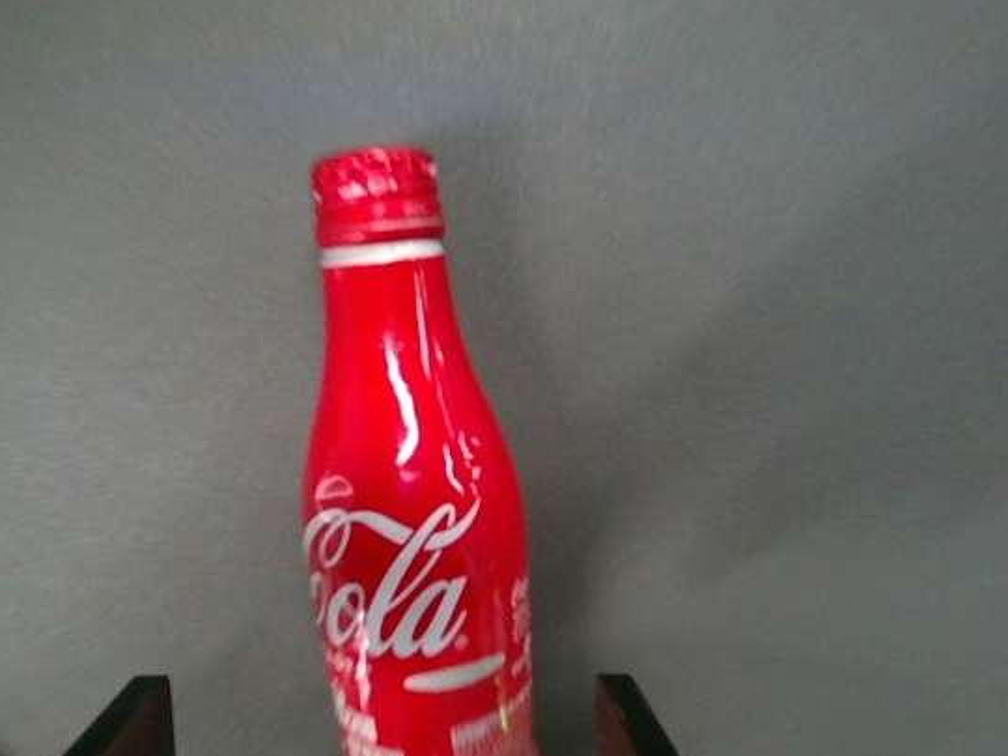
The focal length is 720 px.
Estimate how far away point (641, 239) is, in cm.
17.2
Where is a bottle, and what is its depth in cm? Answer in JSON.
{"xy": [415, 592], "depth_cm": 13.3}
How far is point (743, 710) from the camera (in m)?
0.197
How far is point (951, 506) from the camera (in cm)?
18.2
